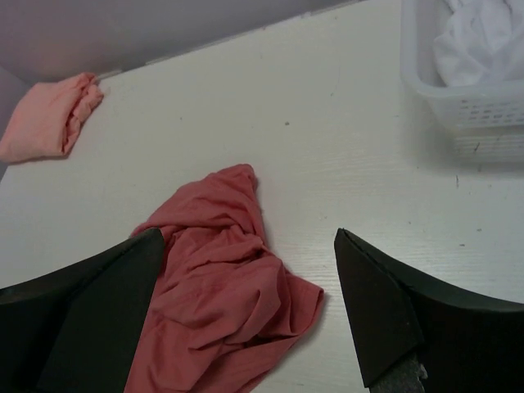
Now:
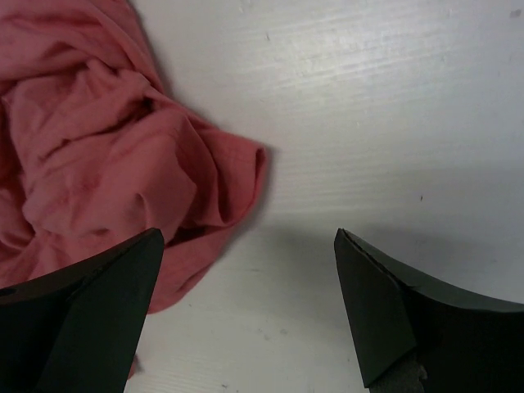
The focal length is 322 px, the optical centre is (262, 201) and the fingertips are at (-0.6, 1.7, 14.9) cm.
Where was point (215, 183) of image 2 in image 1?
[289, 307]
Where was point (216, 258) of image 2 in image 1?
[274, 367]
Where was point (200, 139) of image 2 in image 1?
[285, 278]
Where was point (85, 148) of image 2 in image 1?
[218, 268]
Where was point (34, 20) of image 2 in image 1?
[212, 201]
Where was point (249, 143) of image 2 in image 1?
[315, 286]
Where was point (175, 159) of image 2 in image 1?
[276, 282]
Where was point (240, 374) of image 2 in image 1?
out of view
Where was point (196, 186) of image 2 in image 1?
[280, 303]
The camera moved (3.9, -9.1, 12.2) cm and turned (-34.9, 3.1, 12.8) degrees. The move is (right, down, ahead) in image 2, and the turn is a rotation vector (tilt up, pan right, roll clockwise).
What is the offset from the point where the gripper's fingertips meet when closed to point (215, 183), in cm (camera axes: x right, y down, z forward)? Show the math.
Match in image 1: (289, 307)
Lens distortion: small
With the camera's turn undone = (289, 307) rotated by (34.9, -3.1, -12.8) degrees = (271, 99)
Disparity in y = 99 - 183 = -84 px
Pixels from centre = 99 - 201 = -102 px
Depth = (focal length × move down - pixels from centre × move ahead) / disparity = (322 × (-9.1) - (-102) × 12.2) / (-84) = (-2930.2 - (-1244.4)) / (-84) = -1685.8 / (-84) = 20.1 cm
Right of the camera = (x - centre x) × depth / focal length = (215 - 262) × 20.1 / 322 = -2.9 cm
Down from the camera = (y - centre y) × depth / focal length = (183 - 201) × 20.1 / 322 = -1.1 cm
From the fingertips = (right, down, depth) - fingertips = (-2.9, -1.1, 20.1) - (-0.6, 1.7, 14.9) = (-2.3, -2.8, 5.2) cm
Between the fingers? no
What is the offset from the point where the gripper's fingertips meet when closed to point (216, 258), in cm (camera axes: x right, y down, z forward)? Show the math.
Match in image 1: (274, 367)
Lens distortion: small
With the camera's turn undone = (274, 367) rotated by (34.9, -3.1, -12.8) degrees = (268, 155)
Disparity in y = 155 - 258 = -103 px
Pixels from centre = 155 - 201 = -46 px
Depth = (focal length × move down - pixels from centre × move ahead) / disparity = (322 × (-9.1) - (-46) × 12.2) / (-103) = (-2930.2 - (-561.2)) / (-103) = -2369 / (-103) = 23.0 cm
Right of the camera = (x - centre x) × depth / focal length = (216 - 262) × 23.0 / 322 = -3.3 cm
Down from the camera = (y - centre y) × depth / focal length = (258 - 201) × 23.0 / 322 = 4.1 cm
From the fingertips = (right, down, depth) - fingertips = (-3.3, 4.1, 23.0) - (-0.6, 1.7, 14.9) = (-2.7, 2.4, 8.1) cm
Between the fingers? no
